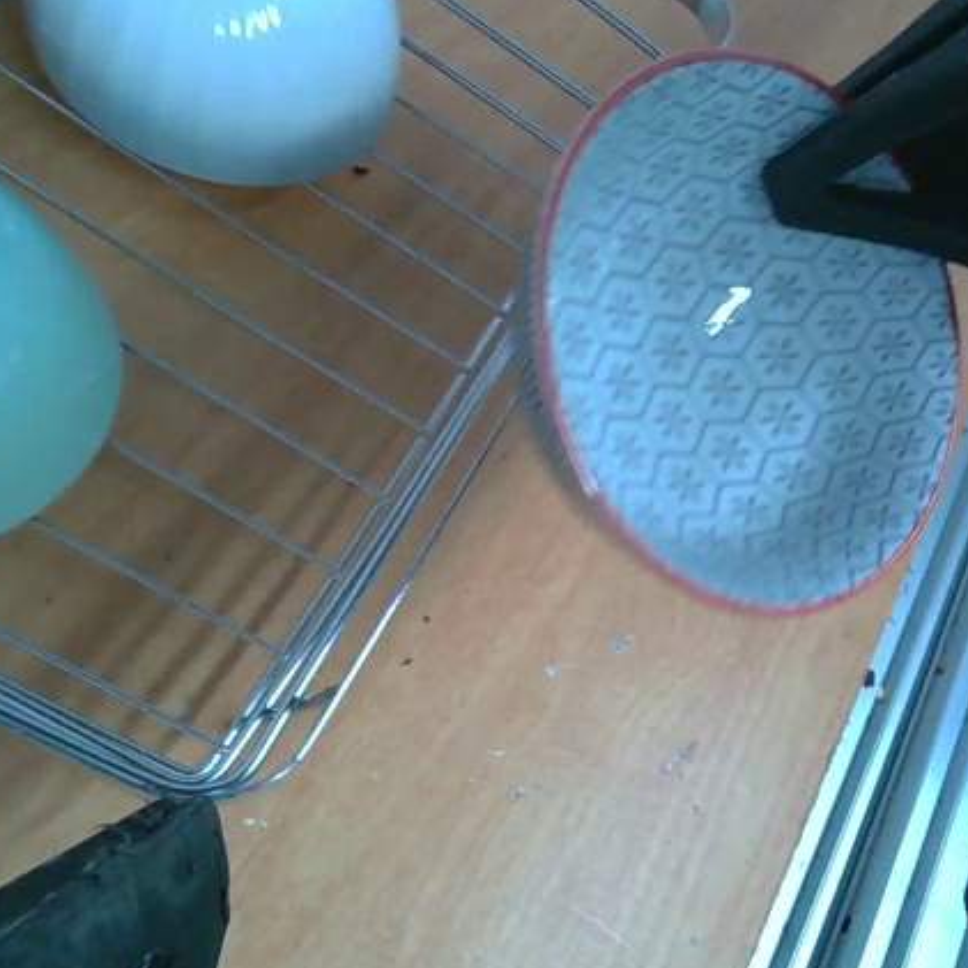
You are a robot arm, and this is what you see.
how about the white bowl at (x=247, y=88), up or down from the tool axis in the gripper cam?
=> Up.
Does reaching the white bowl at (x=247, y=88) mean moving the hand left or right?
=> Left.
the depth at the white bowl at (x=247, y=88)?
=> 0.275 meters.
